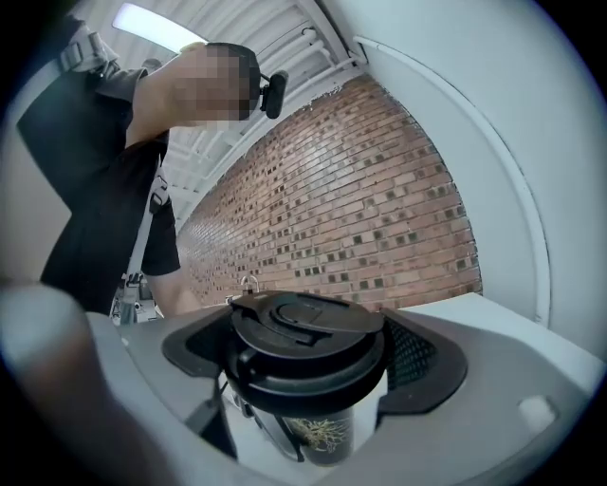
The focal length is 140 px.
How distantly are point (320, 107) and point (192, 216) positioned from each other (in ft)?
9.707

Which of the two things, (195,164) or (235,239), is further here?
(195,164)

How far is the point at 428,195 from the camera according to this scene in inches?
22.12

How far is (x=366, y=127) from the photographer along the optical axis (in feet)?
2.468

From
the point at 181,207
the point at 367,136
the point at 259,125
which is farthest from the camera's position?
the point at 181,207

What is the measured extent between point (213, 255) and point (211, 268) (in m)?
0.192

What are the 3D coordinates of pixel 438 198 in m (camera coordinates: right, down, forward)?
(0.636, -0.191, 0.534)

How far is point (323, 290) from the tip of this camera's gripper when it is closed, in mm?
767

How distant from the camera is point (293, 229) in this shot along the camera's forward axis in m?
0.985

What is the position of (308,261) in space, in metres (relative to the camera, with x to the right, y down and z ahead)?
(0.014, 0.144, 0.896)

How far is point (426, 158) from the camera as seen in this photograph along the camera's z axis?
564mm

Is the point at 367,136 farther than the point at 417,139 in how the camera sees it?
Yes

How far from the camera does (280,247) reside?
40.80 inches

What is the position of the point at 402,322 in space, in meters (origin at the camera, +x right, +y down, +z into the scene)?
(0.059, 0.051, 0.071)

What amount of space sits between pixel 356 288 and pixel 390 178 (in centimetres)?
61.0

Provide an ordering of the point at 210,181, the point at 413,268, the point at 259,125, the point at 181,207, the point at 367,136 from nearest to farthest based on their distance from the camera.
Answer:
1. the point at 413,268
2. the point at 367,136
3. the point at 259,125
4. the point at 210,181
5. the point at 181,207

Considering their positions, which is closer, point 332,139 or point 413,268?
point 413,268

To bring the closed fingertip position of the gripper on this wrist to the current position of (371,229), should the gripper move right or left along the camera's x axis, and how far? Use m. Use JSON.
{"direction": "right", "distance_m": 0.344}

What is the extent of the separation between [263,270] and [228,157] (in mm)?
1526

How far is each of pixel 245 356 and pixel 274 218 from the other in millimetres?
1080

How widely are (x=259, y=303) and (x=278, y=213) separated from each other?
3.368ft

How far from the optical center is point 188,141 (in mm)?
1456

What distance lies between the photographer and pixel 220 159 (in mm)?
1764

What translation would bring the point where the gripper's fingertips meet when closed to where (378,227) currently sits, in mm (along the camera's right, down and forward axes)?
(377, -111, 582)

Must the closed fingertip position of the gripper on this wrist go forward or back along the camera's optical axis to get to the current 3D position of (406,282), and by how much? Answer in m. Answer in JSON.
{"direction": "forward", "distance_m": 0.486}

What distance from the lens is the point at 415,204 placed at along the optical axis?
0.595 m

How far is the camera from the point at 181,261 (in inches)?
108.64
